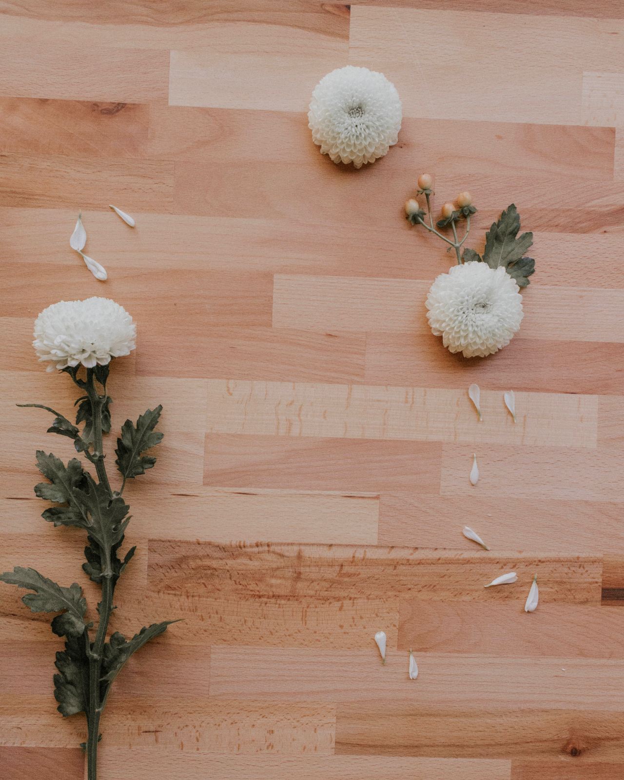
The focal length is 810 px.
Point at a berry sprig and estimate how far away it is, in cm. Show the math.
Position in the image: (446, 214)
Edge pixels: (417, 191), (467, 237)
Size in the image = sqrt((467 - 417)^2 + (237 - 191)^2) = 68 px
Actual size: about 4.5 cm
Distance from the camera = focal length * actual size / size in the image = 810 * 4.5 / 68 = 53.6 cm
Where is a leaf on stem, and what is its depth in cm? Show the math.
Position in the image: (509, 247)
Edge pixels: (502, 212), (519, 286)
Size in the image = sqrt((519 - 502)^2 + (286 - 212)^2) = 76 px
Actual size: about 5.1 cm
Distance from the camera = focal length * actual size / size in the image = 810 * 5.1 / 76 = 54.4 cm
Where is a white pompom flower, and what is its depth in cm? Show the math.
Position in the image: (355, 115)
Edge pixels: (353, 66), (356, 167)
Size in the image = sqrt((356 - 353)^2 + (167 - 66)^2) = 101 px
Actual size: about 6.5 cm
Distance from the camera = focal length * actual size / size in the image = 810 * 6.5 / 101 = 52.1 cm
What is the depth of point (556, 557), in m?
0.545
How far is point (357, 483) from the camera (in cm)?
54.2
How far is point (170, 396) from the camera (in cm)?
53.9
